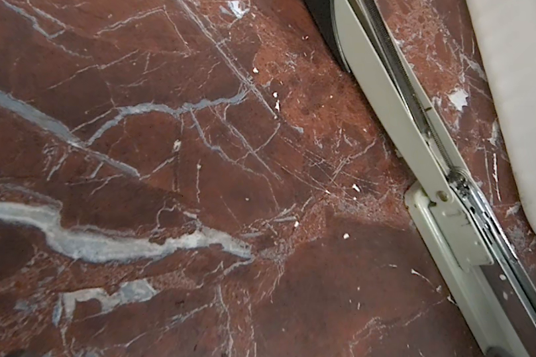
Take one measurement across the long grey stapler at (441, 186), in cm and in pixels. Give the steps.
True size ≈ 3.8 cm
Opposite edges: (407, 206), (469, 171)
Size in pixels = √((469 - 407)² + (206 - 171)²) = 71 px
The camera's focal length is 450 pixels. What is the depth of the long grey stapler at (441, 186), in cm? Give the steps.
Distance from the camera = focal length · true size / size in pixels = 450 · 3.8 / 71 = 24.1 cm
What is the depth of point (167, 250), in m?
0.182
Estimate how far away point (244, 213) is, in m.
0.204
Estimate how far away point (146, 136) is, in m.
0.191
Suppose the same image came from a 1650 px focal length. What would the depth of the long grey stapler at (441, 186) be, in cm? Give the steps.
Distance from the camera = focal length · true size / size in pixels = 1650 · 3.8 / 71 = 88.3 cm
